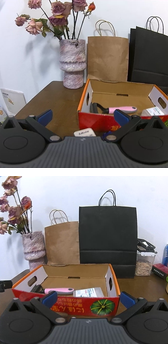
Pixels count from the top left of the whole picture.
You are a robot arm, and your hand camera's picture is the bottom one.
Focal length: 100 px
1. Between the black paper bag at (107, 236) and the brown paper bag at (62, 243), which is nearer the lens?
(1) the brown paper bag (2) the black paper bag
2
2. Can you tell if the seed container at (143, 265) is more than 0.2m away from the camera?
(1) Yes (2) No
1
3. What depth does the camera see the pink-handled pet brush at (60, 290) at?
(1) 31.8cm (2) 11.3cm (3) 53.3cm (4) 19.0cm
1
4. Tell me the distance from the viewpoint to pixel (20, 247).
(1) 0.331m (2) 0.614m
2
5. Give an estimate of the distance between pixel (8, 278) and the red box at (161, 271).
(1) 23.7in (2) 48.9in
2
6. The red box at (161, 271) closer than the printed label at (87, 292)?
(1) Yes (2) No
2
